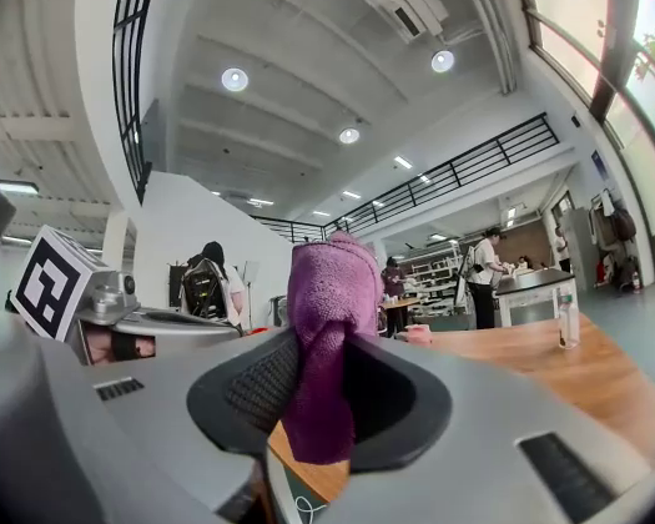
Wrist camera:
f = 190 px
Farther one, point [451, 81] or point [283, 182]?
point [283, 182]
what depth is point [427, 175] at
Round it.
4.4 metres
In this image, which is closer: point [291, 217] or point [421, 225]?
point [421, 225]
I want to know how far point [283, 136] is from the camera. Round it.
5.3 metres
